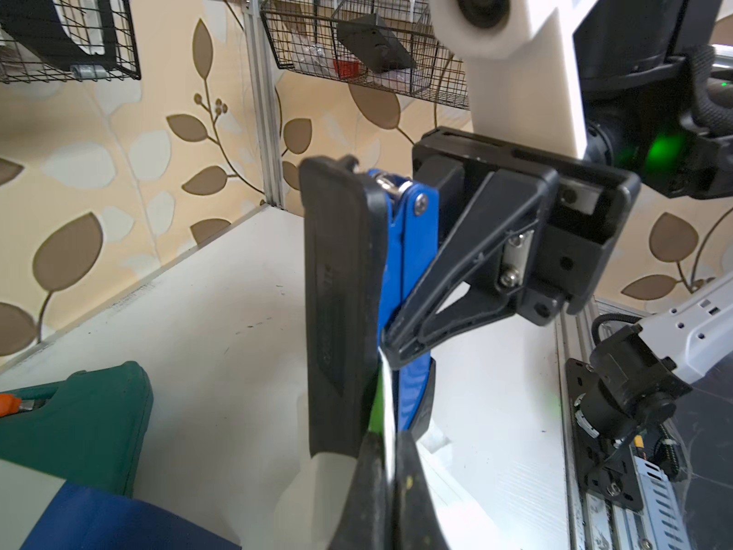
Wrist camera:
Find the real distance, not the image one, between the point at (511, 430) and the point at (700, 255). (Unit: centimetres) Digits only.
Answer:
49.6
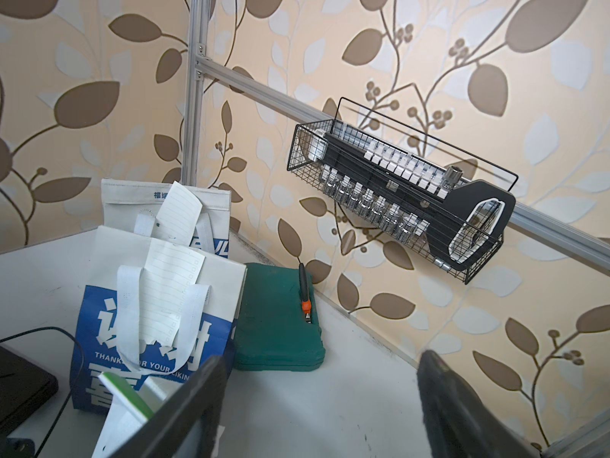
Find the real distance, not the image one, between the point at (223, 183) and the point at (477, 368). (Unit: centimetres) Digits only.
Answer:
84.7
